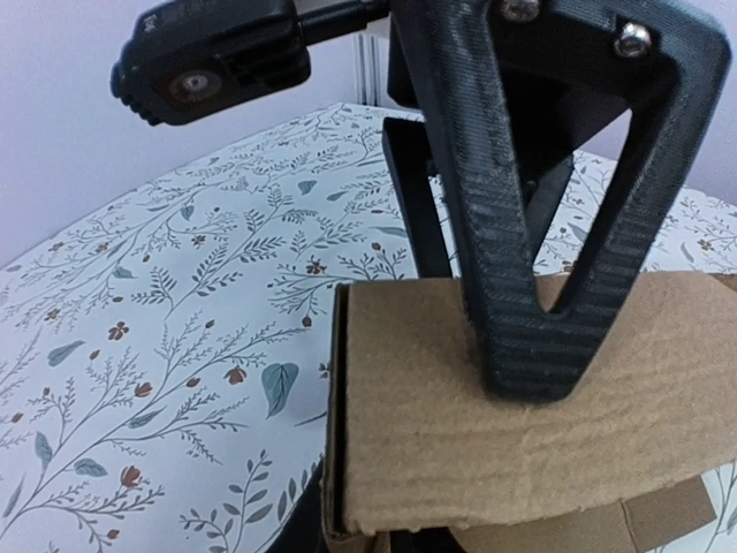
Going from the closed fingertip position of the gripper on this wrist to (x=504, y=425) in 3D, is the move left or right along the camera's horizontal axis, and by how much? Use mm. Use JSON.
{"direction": "right", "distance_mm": 21}

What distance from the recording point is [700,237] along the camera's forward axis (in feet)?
0.892

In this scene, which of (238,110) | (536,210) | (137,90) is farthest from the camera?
(238,110)

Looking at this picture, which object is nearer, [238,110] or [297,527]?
[297,527]

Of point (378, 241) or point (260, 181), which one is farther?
point (260, 181)

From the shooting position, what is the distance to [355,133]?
19.37 inches

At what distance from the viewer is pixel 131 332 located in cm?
22.3

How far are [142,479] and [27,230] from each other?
0.344 metres

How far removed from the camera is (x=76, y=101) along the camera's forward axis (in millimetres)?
315

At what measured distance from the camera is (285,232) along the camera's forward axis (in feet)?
1.004

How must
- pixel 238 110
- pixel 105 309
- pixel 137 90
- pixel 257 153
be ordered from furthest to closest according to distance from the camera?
1. pixel 238 110
2. pixel 257 153
3. pixel 105 309
4. pixel 137 90

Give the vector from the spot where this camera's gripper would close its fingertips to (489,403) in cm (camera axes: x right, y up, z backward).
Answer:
(1.9, 3.2, 3.6)

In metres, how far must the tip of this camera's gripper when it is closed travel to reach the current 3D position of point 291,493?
0.073

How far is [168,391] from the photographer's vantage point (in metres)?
0.187

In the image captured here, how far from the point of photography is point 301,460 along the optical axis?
157 millimetres

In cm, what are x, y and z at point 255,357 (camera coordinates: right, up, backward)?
(-6.0, -4.8, -20.5)

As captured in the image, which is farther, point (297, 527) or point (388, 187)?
point (388, 187)

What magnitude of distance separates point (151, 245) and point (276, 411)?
0.211m

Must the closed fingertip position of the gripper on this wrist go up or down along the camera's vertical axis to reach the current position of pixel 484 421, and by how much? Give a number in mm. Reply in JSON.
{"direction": "up", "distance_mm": 30}

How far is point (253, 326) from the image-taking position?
0.225m

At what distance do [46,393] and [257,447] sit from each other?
0.151 meters

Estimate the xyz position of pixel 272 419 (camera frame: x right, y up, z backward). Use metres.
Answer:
(-0.044, -0.071, -0.174)

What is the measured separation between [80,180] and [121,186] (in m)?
0.054

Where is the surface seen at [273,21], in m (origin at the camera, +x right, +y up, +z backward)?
(-0.022, 0.059, -0.079)

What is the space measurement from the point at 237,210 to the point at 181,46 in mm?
274

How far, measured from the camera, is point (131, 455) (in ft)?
0.507

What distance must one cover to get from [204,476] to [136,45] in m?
0.166
